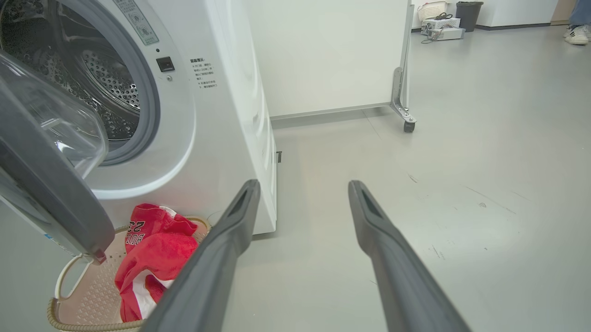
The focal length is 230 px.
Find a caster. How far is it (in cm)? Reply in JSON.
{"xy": [409, 125], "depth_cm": 90.1}
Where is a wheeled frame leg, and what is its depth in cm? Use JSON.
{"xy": [397, 106], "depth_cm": 99.0}
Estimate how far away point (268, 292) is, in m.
0.475
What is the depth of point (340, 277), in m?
0.479
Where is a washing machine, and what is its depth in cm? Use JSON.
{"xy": [150, 59], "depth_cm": 32.4}
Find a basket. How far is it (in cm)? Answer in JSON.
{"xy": [81, 311], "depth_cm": 39.9}
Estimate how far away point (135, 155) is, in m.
0.420
